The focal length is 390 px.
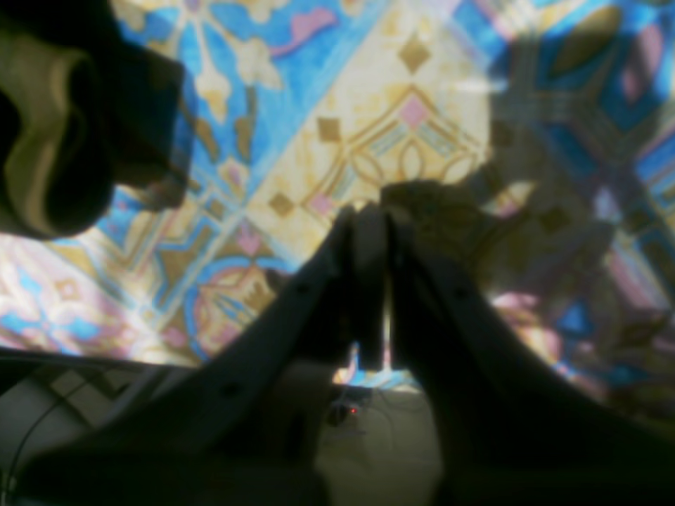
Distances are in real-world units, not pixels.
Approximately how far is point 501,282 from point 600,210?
0.038m

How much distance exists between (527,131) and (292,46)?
0.070 metres

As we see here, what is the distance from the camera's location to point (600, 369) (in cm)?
13.8

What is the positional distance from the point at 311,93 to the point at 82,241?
0.396 ft

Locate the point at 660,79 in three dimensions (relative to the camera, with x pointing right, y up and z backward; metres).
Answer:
(0.082, 0.044, -0.089)

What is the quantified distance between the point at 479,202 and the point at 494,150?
1.7 centimetres

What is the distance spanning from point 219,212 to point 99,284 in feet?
0.255

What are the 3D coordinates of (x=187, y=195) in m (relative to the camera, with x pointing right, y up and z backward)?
(-0.054, 0.021, -0.145)

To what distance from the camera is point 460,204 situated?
0.392 ft

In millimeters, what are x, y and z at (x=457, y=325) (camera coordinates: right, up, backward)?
(22, -13, -69)

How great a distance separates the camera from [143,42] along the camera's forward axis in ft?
0.394

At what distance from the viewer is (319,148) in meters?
0.122

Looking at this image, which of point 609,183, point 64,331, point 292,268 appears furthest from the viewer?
point 64,331

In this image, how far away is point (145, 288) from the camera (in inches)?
6.93

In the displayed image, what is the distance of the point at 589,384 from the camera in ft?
0.467

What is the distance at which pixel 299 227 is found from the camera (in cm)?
14.0

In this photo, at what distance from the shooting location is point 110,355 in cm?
20.8

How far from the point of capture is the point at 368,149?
11.9 centimetres

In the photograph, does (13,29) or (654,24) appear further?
(13,29)

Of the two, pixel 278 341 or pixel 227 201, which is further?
pixel 227 201

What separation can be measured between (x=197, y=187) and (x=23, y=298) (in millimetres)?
126

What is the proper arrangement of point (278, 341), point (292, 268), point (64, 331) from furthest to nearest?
1. point (64, 331)
2. point (292, 268)
3. point (278, 341)

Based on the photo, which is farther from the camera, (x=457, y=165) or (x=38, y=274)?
(x=38, y=274)
